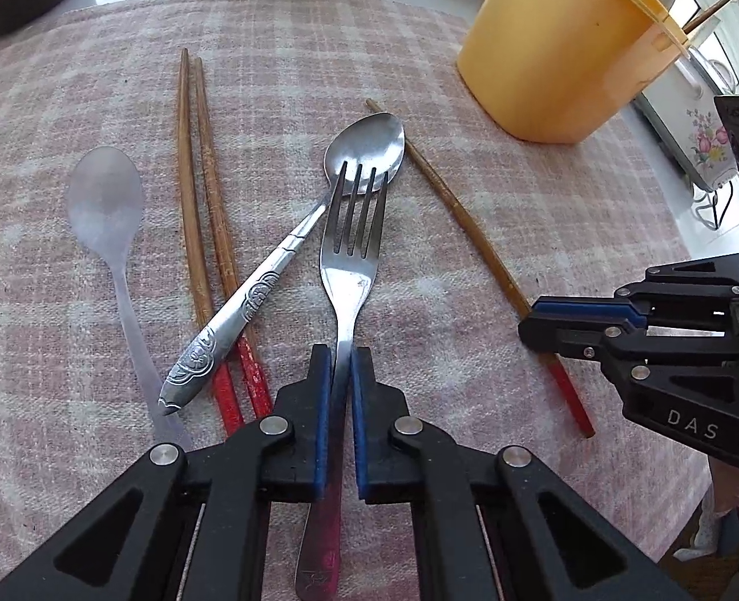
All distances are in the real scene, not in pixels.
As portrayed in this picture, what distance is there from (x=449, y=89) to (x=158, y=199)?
0.632 ft

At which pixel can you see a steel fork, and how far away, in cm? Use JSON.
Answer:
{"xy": [350, 249], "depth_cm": 14.5}

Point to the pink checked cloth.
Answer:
(23, 307)

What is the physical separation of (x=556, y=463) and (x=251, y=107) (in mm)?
236

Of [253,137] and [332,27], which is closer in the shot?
[253,137]

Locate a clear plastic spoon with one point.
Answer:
[108, 204]

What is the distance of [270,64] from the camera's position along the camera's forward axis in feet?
0.541

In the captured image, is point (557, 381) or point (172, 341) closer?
point (172, 341)

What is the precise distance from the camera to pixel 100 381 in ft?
0.324

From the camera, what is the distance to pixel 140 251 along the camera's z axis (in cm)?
11.7

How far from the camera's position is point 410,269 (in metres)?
0.150

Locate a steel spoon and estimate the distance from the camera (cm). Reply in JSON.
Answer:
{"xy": [366, 150], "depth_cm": 15.4}

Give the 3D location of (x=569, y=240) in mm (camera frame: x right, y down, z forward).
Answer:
(125, -34, 192)

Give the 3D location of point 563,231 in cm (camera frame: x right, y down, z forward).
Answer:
(12.2, -4.0, 19.3)

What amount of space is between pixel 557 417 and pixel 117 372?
0.639 feet

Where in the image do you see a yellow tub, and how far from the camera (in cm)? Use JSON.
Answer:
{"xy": [565, 49], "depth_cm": 13.3}

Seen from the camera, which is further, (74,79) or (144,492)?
(74,79)

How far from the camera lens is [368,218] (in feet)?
0.498

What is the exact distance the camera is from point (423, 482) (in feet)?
0.217

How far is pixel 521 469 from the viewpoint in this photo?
6.7cm

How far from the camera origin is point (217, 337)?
0.111 m
